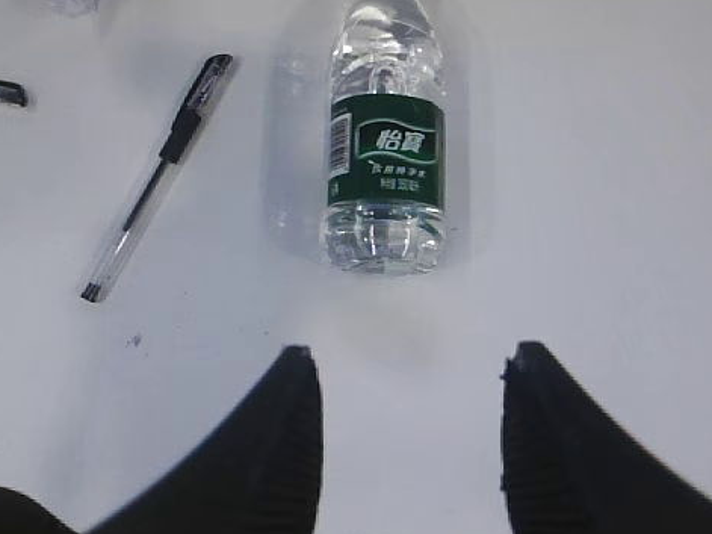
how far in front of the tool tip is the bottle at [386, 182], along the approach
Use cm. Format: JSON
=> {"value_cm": 22.8}
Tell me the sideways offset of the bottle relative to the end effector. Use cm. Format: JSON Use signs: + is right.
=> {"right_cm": -0.8}
